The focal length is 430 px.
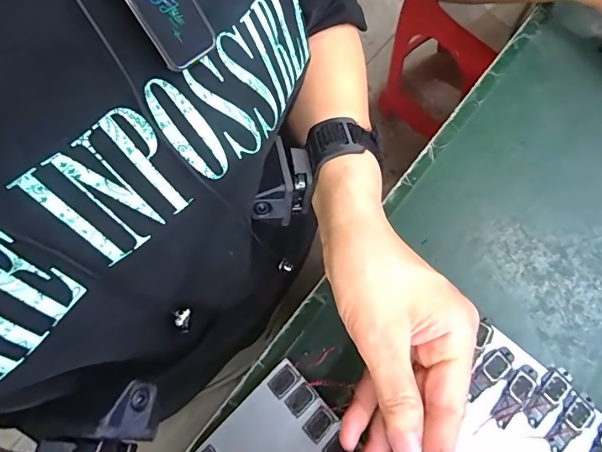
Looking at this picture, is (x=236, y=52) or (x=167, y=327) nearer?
(x=236, y=52)

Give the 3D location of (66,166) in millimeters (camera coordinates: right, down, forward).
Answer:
(-95, -26, 191)

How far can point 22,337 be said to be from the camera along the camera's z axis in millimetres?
204

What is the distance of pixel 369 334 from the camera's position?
0.700 feet

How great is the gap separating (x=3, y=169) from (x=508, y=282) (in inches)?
11.46

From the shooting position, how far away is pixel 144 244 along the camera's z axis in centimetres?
23.0

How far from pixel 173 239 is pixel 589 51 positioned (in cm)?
38.2

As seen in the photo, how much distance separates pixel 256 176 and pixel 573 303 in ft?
0.765

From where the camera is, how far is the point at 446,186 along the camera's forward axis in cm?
33.3

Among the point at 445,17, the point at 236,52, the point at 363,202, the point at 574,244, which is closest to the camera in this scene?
the point at 236,52

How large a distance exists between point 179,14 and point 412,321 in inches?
7.11

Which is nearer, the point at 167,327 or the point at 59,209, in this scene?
the point at 59,209

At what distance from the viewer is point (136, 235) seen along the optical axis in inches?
8.84

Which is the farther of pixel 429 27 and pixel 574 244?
pixel 429 27

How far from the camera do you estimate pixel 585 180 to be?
12.09 inches

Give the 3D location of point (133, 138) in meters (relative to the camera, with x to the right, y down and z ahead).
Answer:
(-0.075, -0.041, 0.205)

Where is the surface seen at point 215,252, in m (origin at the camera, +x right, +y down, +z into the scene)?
(-0.049, 0.014, 0.273)

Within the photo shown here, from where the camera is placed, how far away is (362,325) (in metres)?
0.217

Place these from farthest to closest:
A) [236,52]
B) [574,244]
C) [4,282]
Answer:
[574,244] > [236,52] > [4,282]

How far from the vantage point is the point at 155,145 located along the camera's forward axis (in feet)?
0.694

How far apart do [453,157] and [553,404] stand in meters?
0.187

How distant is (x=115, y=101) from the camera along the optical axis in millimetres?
191

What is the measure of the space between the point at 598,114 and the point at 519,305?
0.181 meters
